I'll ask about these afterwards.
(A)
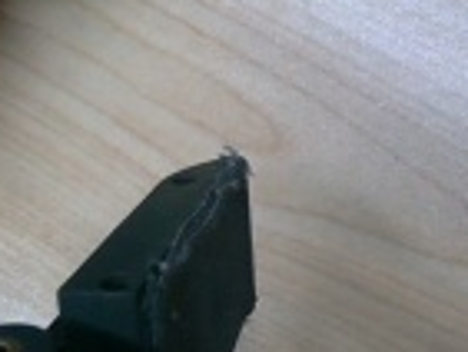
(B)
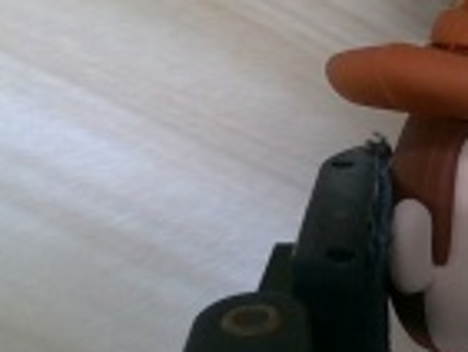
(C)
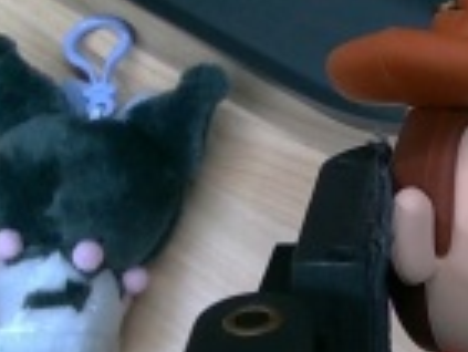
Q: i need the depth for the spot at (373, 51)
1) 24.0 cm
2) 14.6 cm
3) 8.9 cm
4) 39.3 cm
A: 3
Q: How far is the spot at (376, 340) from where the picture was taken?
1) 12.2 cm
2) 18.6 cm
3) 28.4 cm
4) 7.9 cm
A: 4
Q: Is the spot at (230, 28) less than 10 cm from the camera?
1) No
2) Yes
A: 1
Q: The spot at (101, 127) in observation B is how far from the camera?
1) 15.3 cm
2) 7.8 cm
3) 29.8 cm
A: 1
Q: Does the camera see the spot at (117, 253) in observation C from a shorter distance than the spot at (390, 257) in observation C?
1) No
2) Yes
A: 1
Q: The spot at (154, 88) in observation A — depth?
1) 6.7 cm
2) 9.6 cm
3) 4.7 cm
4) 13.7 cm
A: 4
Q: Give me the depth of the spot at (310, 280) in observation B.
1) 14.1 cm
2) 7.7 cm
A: 2
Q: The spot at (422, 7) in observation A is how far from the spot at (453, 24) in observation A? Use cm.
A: 0.6 cm
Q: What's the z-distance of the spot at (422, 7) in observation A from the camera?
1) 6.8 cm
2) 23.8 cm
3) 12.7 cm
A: 3
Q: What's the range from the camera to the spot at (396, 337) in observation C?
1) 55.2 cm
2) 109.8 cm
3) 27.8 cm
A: 3
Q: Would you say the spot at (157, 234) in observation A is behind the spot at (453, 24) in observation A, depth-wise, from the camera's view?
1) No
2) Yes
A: 1
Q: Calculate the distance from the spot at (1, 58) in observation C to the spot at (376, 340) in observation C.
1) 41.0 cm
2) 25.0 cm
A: 2
